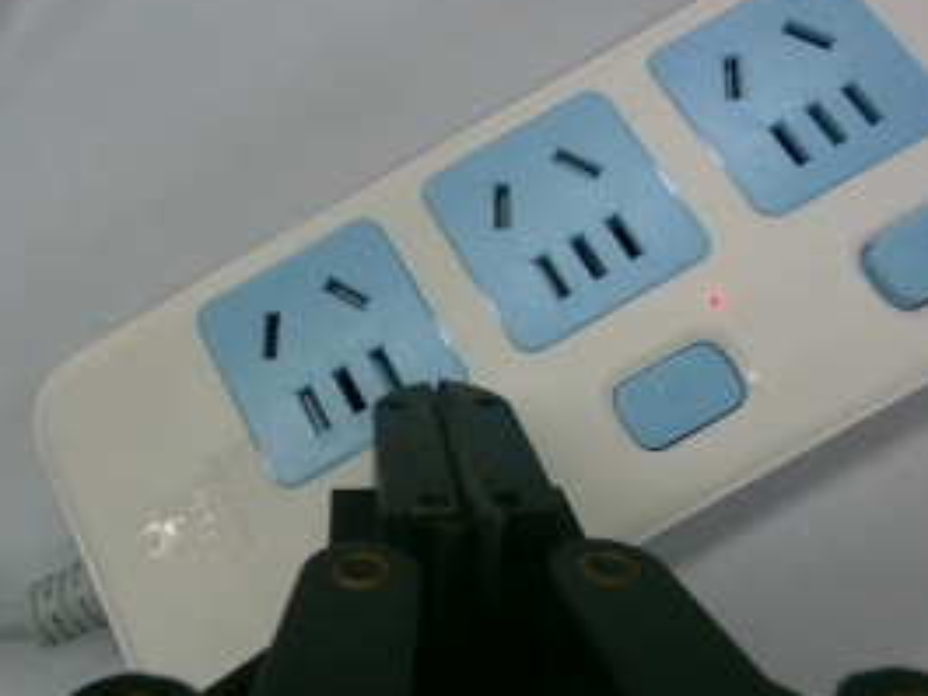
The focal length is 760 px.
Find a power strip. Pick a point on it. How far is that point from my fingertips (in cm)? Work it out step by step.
Where the fingertips would meet: pixel (439, 446), depth ≈ 11.4 cm
Power strip: pixel (786, 208), depth ≈ 11.5 cm
Forward = object depth − fingertip depth = 11.5 − 11.4 = 0.1 cm
Right of the fingertips ≈ 5.3 cm
Down from the fingertips ≈ -3.6 cm
Total distance = √(forward² + right² + down²) = √(0.1² + 5.3² + (-3.6)²) = 6.4 cm
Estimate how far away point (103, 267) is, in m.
0.164
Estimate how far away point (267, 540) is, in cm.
11.5
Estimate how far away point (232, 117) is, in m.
0.168
